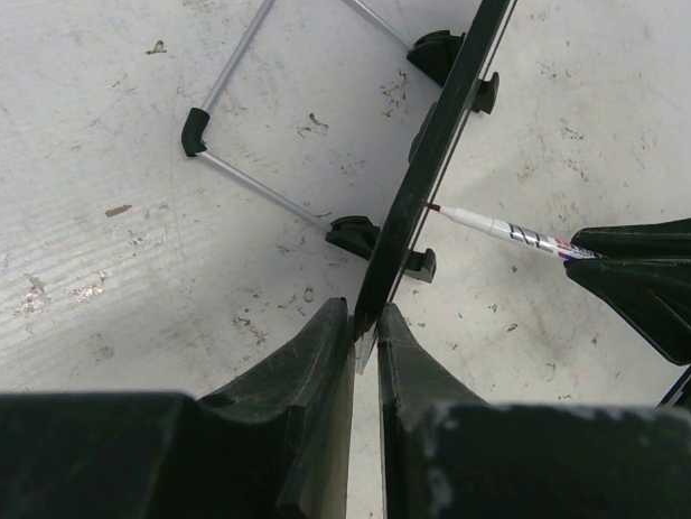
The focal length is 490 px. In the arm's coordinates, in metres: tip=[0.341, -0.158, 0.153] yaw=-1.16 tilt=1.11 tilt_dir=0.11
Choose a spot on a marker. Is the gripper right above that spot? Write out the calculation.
Marker: at (503, 230)
Spot straight below the gripper: (246, 315)
Gap right in the picture ≈ 0.113 m
Gap up in the picture ≈ 0.046 m
Picture right, in the arm's axes = (cos(yaw), sin(yaw)) = (cos(-1.16), sin(-1.16)) = (0.399, -0.917)
Picture up, in the arm's axes = (-sin(yaw), cos(yaw)) = (0.917, 0.399)
Move = gap right × picture right + gap up × picture up = 0.113 × (0.399, -0.917) + 0.046 × (0.917, 0.399) = (0.087, -0.085) m
Goal = tip + move = (0.341, -0.158) + (0.087, -0.085) = (0.428, -0.243) m
Distance to move = √(0.087² + (-0.085)²) = 0.122 m
Lined up (within 0.02 m)? 0.122 ≥ 0.02, so no
